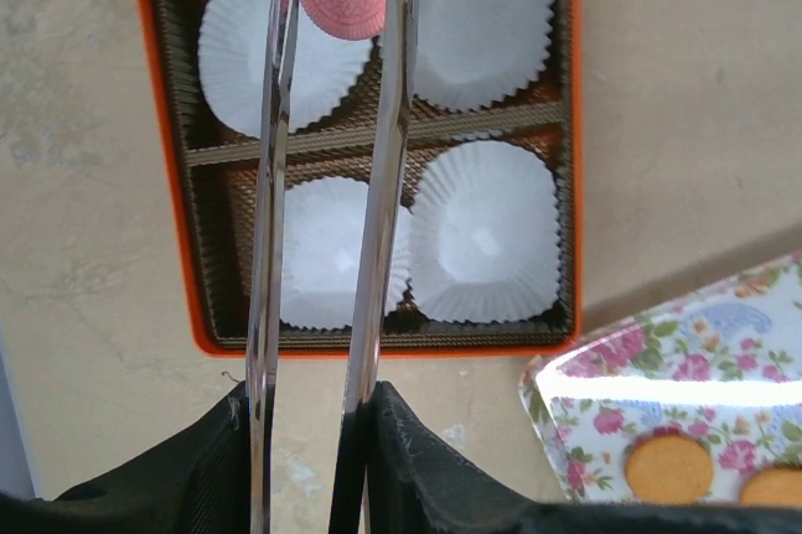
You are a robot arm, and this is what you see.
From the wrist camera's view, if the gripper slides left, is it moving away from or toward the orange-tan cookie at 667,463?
away from
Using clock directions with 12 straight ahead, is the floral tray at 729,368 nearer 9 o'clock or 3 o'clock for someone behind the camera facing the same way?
3 o'clock
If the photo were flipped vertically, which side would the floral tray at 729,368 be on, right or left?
right
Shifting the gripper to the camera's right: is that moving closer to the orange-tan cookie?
yes
